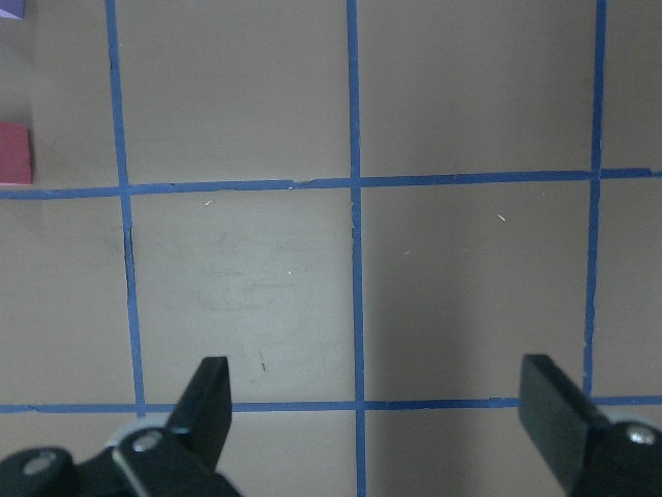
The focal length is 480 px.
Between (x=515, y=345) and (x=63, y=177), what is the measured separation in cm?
50.3

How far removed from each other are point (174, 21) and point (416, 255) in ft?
1.105

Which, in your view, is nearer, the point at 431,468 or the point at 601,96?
the point at 601,96

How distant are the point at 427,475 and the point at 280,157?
14.83 inches

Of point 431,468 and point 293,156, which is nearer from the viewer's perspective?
point 293,156

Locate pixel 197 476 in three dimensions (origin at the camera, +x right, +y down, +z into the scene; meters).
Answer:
(-0.024, 0.039, 0.082)

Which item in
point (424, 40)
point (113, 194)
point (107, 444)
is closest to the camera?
point (424, 40)

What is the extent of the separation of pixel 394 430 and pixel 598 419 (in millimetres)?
445

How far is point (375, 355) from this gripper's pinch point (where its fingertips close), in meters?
0.364

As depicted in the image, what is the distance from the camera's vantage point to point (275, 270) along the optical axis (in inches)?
19.95

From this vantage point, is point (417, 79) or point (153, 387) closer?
point (417, 79)

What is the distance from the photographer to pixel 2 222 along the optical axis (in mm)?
510

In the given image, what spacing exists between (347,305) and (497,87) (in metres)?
0.265

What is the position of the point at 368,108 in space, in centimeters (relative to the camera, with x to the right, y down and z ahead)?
(2.9, -13.8, 48.3)

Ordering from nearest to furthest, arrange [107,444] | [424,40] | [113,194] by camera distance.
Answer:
1. [424,40]
2. [113,194]
3. [107,444]

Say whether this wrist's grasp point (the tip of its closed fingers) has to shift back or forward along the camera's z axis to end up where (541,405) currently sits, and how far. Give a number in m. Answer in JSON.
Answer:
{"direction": "back", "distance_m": 0.031}

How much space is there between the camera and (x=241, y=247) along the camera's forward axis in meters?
0.505

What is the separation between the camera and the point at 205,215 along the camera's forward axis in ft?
1.647

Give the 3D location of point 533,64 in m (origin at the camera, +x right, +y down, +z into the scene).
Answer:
(0.189, -0.178, 0.471)

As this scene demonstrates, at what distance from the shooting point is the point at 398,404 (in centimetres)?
52.0

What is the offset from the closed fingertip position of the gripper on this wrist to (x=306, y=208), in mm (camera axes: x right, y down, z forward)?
(-45, -78, 338)

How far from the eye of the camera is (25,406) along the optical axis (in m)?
0.536

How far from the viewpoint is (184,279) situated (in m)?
0.511

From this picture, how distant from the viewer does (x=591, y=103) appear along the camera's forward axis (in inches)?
18.65

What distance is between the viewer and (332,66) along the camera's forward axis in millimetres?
479

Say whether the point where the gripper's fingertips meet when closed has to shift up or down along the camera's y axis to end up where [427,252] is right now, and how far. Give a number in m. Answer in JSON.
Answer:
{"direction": "up", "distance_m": 0.033}

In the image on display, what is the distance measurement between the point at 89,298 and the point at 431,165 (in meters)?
0.387
